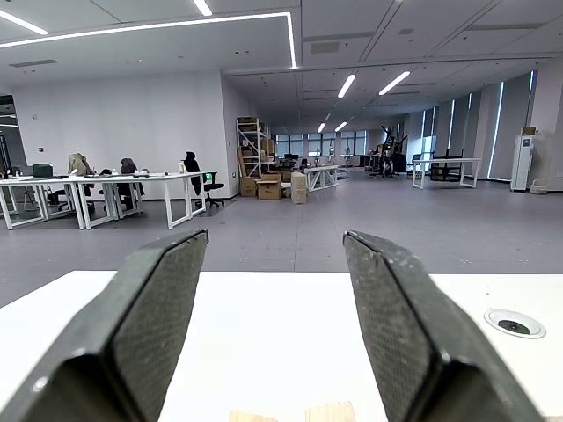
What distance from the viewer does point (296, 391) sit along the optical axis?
237 millimetres

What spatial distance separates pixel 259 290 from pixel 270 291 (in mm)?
18

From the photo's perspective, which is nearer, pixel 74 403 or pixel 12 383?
pixel 74 403

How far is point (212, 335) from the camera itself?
0.315 meters

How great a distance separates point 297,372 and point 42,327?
334mm

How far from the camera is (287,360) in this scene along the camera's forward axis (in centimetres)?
27.3

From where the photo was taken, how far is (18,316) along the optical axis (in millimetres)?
365

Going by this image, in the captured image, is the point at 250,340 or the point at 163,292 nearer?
the point at 163,292

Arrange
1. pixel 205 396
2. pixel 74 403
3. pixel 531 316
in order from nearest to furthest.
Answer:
pixel 74 403
pixel 205 396
pixel 531 316

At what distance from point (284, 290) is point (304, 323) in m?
0.082

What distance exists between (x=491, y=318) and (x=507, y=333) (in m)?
0.027

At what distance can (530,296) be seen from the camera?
367 millimetres

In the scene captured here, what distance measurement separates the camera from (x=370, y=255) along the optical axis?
73 millimetres

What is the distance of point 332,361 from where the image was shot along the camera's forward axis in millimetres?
270

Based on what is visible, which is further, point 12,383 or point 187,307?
point 12,383

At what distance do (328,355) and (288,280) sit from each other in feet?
0.557

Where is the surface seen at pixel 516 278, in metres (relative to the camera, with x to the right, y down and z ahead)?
(0.372, 0.085, 0.421)

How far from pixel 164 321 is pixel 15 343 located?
39.6 centimetres

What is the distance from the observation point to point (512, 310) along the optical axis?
33.9cm

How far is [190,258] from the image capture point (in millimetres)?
83

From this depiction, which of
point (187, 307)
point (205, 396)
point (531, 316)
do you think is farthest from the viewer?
point (531, 316)

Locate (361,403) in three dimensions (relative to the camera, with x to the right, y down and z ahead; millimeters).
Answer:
(68, 150, 224)

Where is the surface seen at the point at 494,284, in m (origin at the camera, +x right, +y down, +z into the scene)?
(0.324, 0.091, 0.405)
